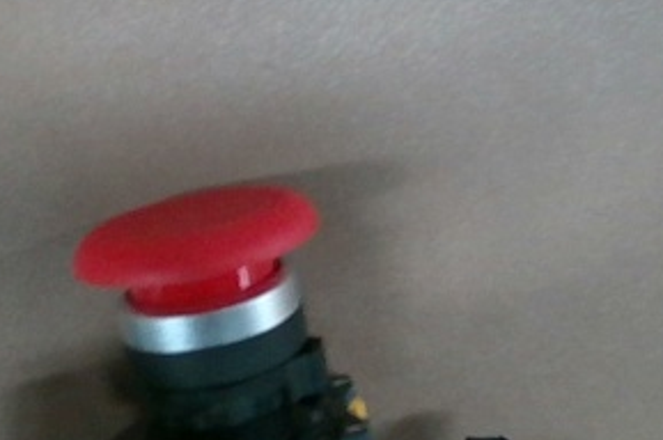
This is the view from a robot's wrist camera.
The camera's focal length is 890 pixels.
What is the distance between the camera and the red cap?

136 mm

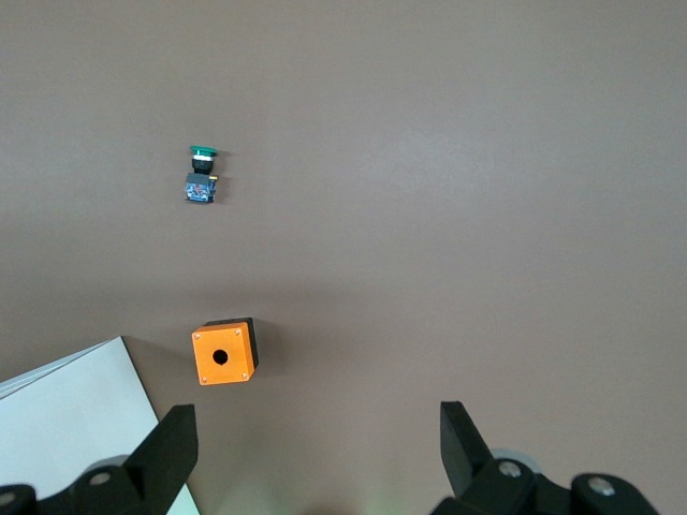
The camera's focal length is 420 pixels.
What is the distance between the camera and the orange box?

583 mm

